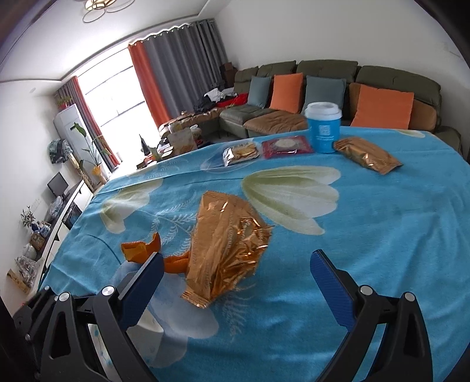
Query: The gold wrapper located at (x=231, y=236): how wide?
Result: Around 2.4 inches, I'd say.
Query: Depth to the gold wrapper located at (x=231, y=236), please.
Result: The camera is 5.8 inches from the gold wrapper located at (x=231, y=236).
Query: Please tell me the depth of the gold packet located at (x=245, y=151) as seen from the camera.
Result: The gold packet located at (x=245, y=151) sits about 12.1 inches away.
Query: Distance of the snack packet located at (x=289, y=145) from the lens?
Result: The camera is 11.9 inches from the snack packet located at (x=289, y=145).
Query: What's the straight distance from the snack packet located at (x=289, y=145) over to the gold wrapper located at (x=231, y=236)?
Result: The distance is about 8.9 inches.
